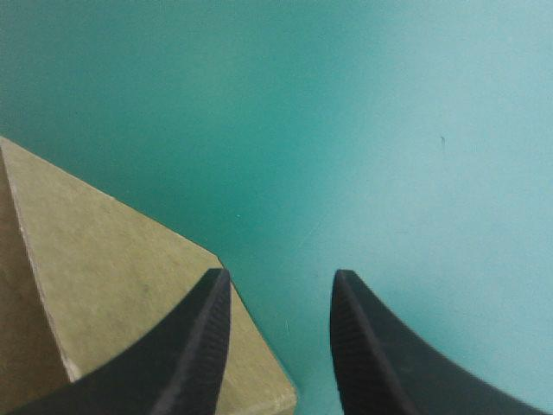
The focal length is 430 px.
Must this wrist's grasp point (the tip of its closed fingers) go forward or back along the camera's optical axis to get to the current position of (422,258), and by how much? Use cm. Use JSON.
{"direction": "forward", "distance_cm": 14.2}

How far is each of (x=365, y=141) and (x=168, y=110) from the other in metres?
0.160

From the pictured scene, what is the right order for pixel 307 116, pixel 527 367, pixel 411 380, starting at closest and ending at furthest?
pixel 411 380
pixel 527 367
pixel 307 116

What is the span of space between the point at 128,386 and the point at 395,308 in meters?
0.222

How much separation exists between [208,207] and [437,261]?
0.160 m

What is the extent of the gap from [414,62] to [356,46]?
0.044 m

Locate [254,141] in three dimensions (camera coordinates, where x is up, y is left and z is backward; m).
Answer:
(0.034, 0.016, -0.318)

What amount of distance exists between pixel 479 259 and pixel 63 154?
1.075 feet

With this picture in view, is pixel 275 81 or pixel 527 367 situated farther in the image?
pixel 275 81

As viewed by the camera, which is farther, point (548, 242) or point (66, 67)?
point (66, 67)

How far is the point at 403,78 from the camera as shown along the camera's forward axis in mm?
298

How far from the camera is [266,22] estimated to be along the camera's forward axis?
34.2 cm

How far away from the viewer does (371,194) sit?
28.3 cm

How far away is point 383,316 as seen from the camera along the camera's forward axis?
0.093m

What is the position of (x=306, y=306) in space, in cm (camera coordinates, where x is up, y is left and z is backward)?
(-7.7, -2.0, -27.6)

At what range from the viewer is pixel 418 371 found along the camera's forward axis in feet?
0.238

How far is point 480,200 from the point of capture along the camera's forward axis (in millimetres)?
264

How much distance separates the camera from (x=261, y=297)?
28.6cm

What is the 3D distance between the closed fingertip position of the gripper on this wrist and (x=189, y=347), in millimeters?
47

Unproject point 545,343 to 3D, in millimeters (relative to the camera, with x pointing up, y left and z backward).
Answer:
(-86, -148, -236)

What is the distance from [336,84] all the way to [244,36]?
0.295ft

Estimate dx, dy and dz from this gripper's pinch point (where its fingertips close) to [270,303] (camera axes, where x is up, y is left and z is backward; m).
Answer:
(-0.045, 0.004, -0.161)

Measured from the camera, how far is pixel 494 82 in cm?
28.0

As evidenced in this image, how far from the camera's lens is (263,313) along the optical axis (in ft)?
0.928

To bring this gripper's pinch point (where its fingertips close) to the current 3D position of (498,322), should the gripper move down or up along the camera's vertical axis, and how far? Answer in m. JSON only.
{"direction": "down", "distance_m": 0.045}

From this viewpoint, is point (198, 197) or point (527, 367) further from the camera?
point (198, 197)

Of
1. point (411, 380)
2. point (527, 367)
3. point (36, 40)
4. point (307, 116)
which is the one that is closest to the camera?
point (411, 380)
